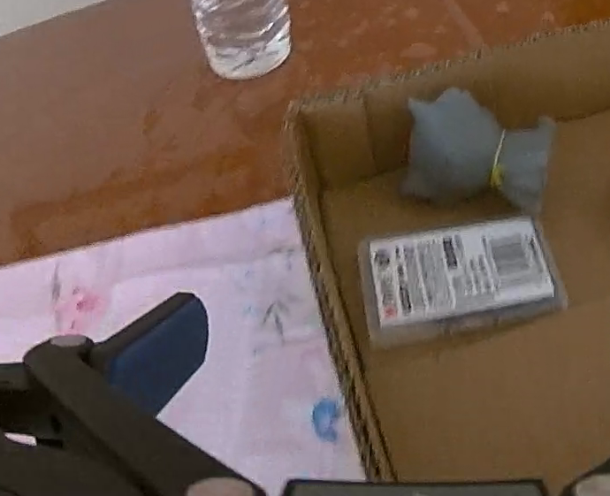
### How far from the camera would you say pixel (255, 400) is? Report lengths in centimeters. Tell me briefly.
From where the picture was taken, pixel (255, 400) is about 29.9 cm away.

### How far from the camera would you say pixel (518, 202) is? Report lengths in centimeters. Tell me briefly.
From where the picture was taken, pixel (518, 202) is about 29.7 cm away.

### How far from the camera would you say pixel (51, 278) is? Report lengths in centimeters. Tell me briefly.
From where the picture was taken, pixel (51, 278) is about 35.9 cm away.

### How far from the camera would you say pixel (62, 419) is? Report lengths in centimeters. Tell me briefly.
From where the picture was taken, pixel (62, 419) is about 8.7 cm away.

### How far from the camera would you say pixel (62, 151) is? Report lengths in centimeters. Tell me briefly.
From where the picture was taken, pixel (62, 151) is about 43.7 cm away.

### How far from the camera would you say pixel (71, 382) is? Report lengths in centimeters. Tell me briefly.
From where the picture was taken, pixel (71, 382) is about 9.0 cm away.

